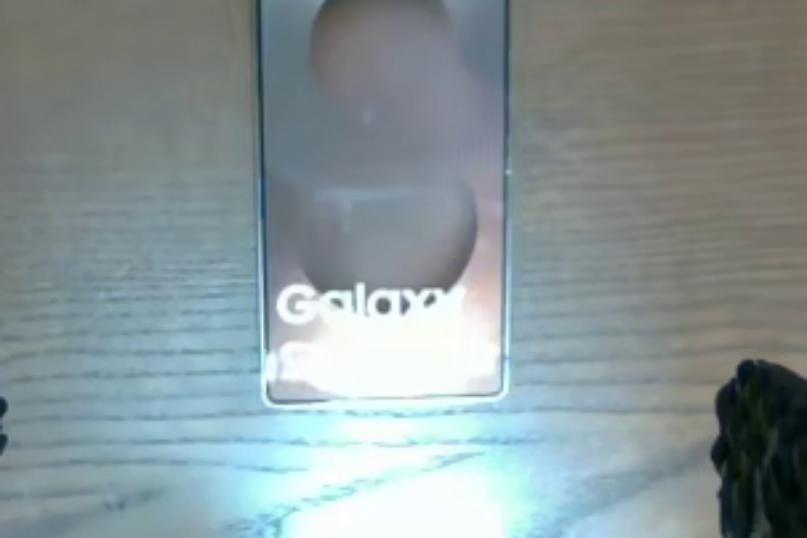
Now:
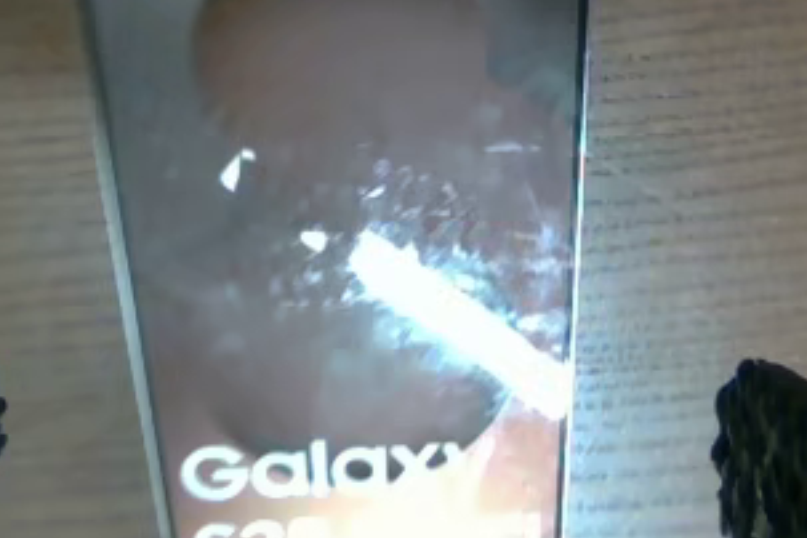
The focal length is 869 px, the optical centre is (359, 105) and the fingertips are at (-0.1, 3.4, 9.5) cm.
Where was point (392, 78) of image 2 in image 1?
[411, 62]
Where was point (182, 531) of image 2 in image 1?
[273, 346]
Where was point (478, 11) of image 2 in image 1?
[452, 27]
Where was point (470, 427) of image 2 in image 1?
[451, 273]
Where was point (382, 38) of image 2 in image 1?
[405, 40]
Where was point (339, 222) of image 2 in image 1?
[383, 144]
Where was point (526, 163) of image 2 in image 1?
[481, 111]
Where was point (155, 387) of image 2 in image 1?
[268, 240]
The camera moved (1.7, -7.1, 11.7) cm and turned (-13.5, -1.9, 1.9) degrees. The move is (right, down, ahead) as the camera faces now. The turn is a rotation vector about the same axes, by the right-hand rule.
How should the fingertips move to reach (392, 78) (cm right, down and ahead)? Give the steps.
Match in image 1: (411, 62)
Lens distortion: small
With the camera's turn undone = (411, 62) rotated by (13.5, 1.9, -1.9) degrees = (438, -152)
Parallax in y = -152 - 78 = -230 px
Pixels from centre = -152 - 105 = -257 px
Depth = (focal length × move down - pixels from centre × move ahead) / parallax = (869 × (-7.1) - (-257) × 11.7) / (-230) = (-6169.9 - (-3006.9)) / (-230) = -3163 / (-230) = 13.8 cm
Right of the camera = (x - centre x) × depth / focal length = (392 - 359) × 13.8 / 869 = 0.5 cm
Down from the camera = (y - centre y) × depth / focal length = (78 - 105) × 13.8 / 869 = -0.4 cm
Offset = (right, down, depth) - fingertips = (0.5, -0.4, 13.8) - (-0.1, 3.4, 9.5) = (0.6, -3.8, 4.3) cm
If I closed now, would that point be between the fingertips? no
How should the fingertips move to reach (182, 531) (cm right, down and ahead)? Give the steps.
Match in image 1: (273, 346)
Lens distortion: small
With the camera's turn undone = (273, 346) rotated by (13.5, 1.9, -1.9) degrees = (309, 137)
Parallax in y = 137 - 531 = -394 px
Pixels from centre = 137 - 105 = 32 px
Depth = (focal length × move down - pixels from centre × move ahead) / parallax = (869 × (-7.1) - 32 × 11.7) / (-394) = (-6169.9 - 374.4) / (-394) = -6544.3 / (-394) = 16.6 cm
Right of the camera = (x - centre x) × depth / focal length = (182 - 359) × 16.6 / 869 = -3.4 cm
Down from the camera = (y - centre y) × depth / focal length = (531 - 105) × 16.6 / 869 = 8.1 cm
Offset = (right, down, depth) - fingertips = (-3.4, 8.1, 16.6) - (-0.1, 3.4, 9.5) = (-3.3, 4.7, 7.1) cm
If I closed now, would that point be between the fingertips? no
